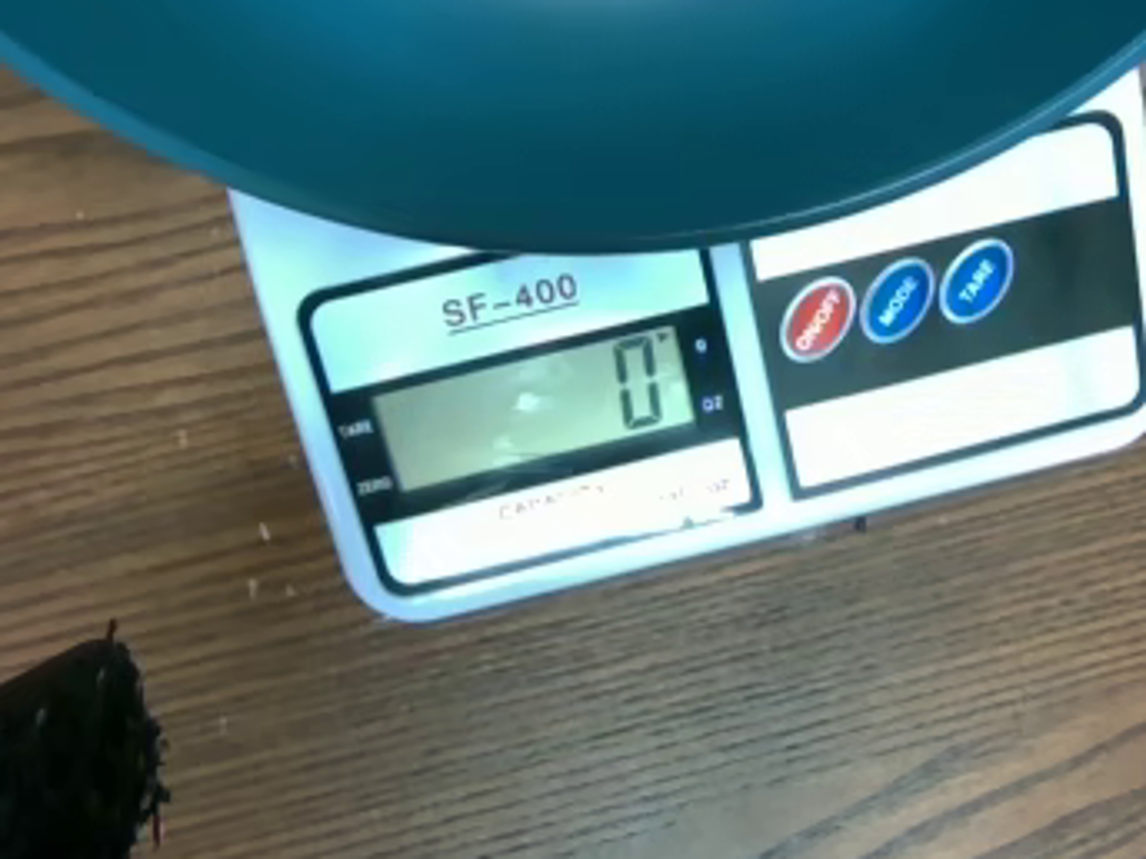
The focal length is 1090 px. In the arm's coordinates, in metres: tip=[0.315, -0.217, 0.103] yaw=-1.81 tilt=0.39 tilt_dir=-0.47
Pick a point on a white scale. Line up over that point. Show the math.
White scale: pixel (587, 417)
Going straight down, the gripper lands at: (628, 478)
Error right in the picture ≈ -0.008 m
Error up in the picture ≈ 0.010 m
Picture right, in the arm's axes = (cos(yaw), sin(yaw)) = (cos(-1.81), sin(-1.81)) = (-0.237, -0.972)
Picture up, in the arm's axes = (-sin(yaw), cos(yaw)) = (0.972, -0.237)
Move = error right · picture right + error up · picture up = -0.008 · (-0.237, -0.972) + 0.010 · (0.972, -0.237) = (0.012, 0.005) m
Target = tip + move = (0.315, -0.217) + (0.012, 0.005) = (0.327, -0.212) m
Distance to move = √(0.012² + 0.005²) = 0.013 m
Lined up already (within 0.02 m)? 0.013 < 0.02, so yes
